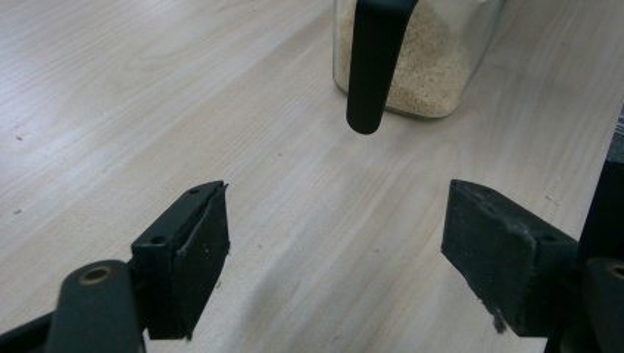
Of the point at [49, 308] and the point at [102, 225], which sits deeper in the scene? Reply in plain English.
The point at [102, 225] is farther.
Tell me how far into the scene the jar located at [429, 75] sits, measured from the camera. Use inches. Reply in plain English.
It's about 5.9 inches away.
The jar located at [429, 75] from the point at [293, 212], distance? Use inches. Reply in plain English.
I'd say 3.5 inches.
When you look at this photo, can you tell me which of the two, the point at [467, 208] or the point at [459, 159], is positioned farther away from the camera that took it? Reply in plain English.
The point at [459, 159] is deeper.
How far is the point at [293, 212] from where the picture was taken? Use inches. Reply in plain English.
Depth: 5.7 inches.
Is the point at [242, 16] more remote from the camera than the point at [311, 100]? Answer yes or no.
yes
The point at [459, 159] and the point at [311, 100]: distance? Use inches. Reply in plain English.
About 3.4 inches.
